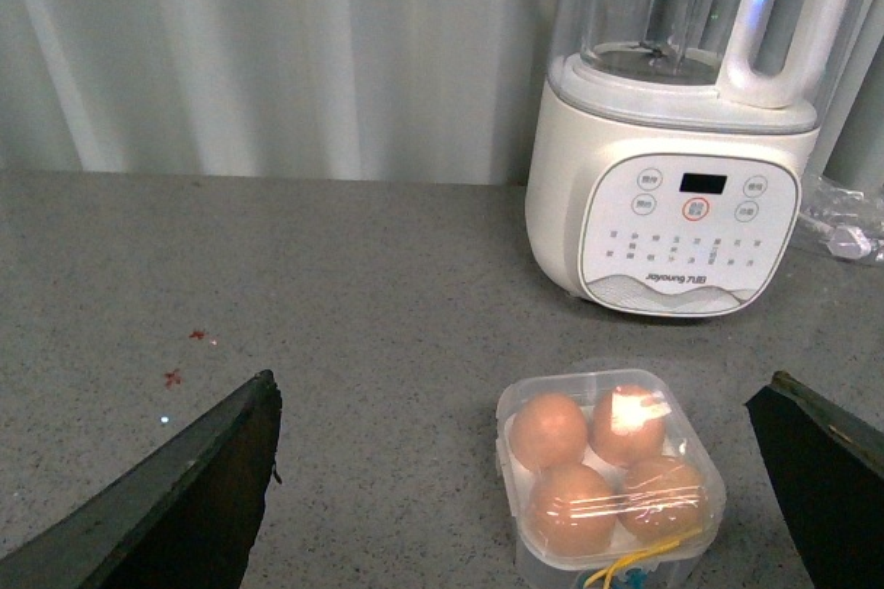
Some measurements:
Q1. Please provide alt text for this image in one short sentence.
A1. A clear container of four brown eggs sits on a grey speckled surface in front of a white Joyoung blender, with dark gripper fingers on either side.

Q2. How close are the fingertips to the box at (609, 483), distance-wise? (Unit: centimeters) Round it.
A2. Around 22 centimetres

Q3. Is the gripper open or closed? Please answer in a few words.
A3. The gripper is open.

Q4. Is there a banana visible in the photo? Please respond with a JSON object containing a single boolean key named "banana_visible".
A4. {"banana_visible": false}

